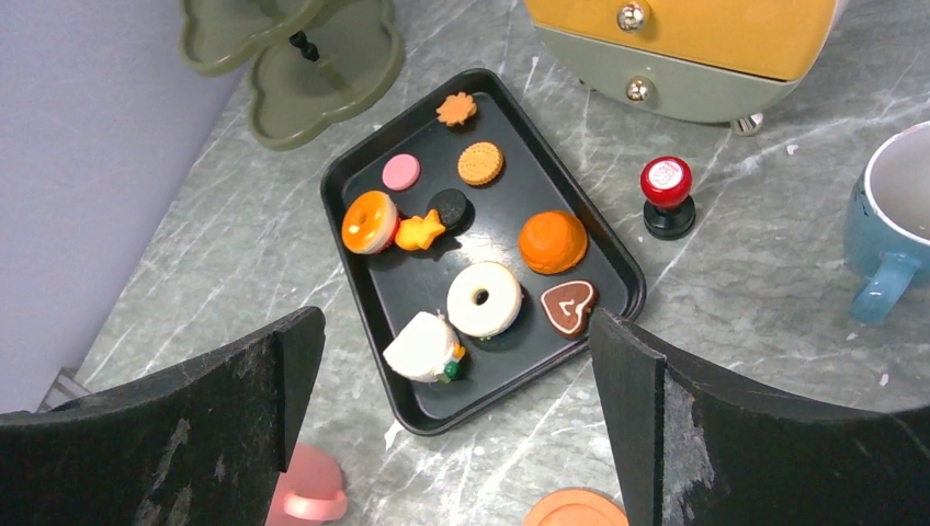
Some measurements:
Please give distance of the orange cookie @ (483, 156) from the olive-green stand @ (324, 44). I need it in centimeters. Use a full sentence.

Measured point to point, the orange cookie @ (483, 156) and the olive-green stand @ (324, 44) are 36 centimeters apart.

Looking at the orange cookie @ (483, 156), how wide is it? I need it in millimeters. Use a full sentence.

The orange cookie @ (483, 156) has a width of 48 millimeters.

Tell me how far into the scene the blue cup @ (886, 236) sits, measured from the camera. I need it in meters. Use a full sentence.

The blue cup @ (886, 236) has a depth from the camera of 0.26 meters.

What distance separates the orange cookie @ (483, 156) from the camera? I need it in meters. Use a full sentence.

The distance between the lens and the orange cookie @ (483, 156) is 0.49 meters.

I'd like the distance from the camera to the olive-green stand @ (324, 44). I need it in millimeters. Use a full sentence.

The distance between the lens and the olive-green stand @ (324, 44) is 685 millimeters.

